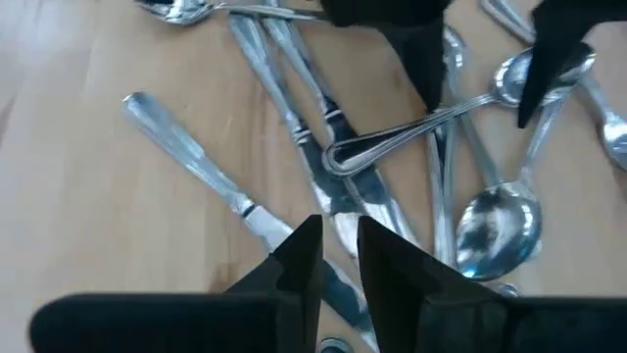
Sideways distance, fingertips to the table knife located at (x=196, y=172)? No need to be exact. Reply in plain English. Estimate: 8 centimeters to the left.
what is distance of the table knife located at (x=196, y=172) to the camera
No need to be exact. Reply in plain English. The table knife located at (x=196, y=172) sits about 19 centimeters away.
